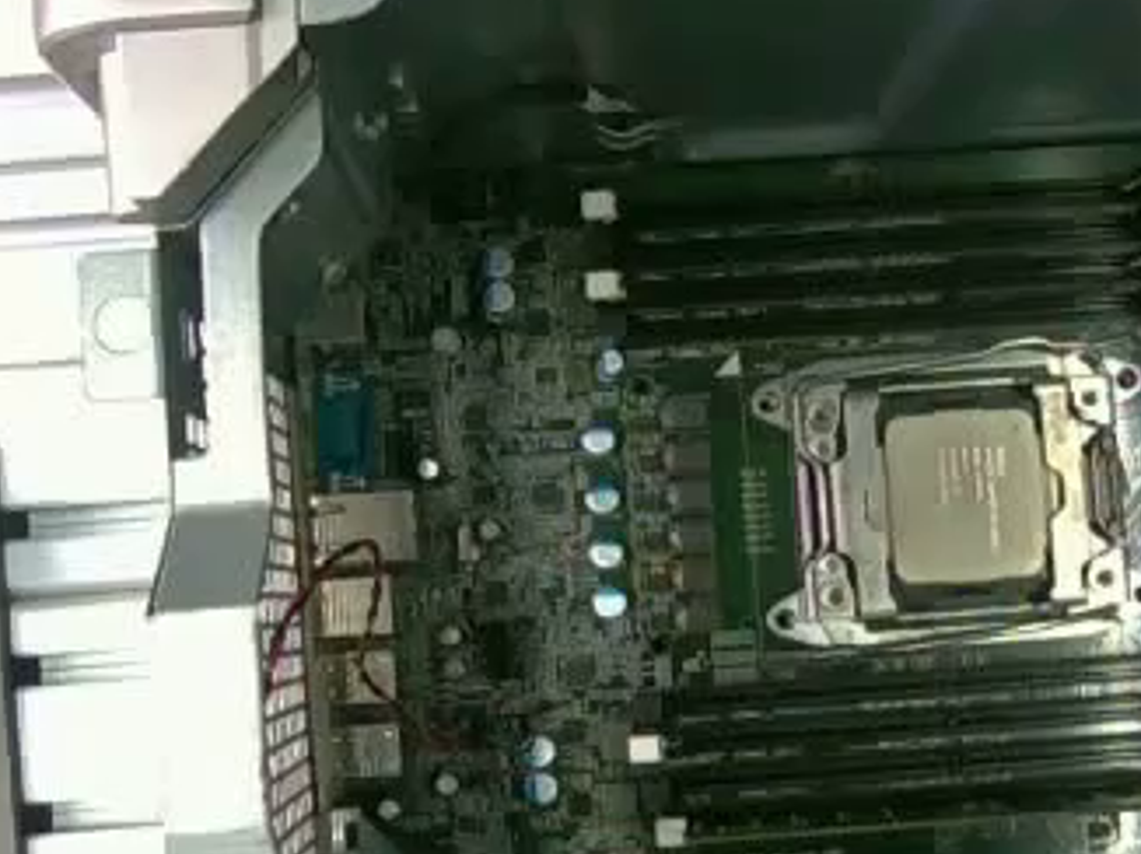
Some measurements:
If this image were split down the middle into two tiles, which tile would hold the processor, left or right? right
Would the horizontal pixel coordinate of the centre be smaller than that of the processor? yes
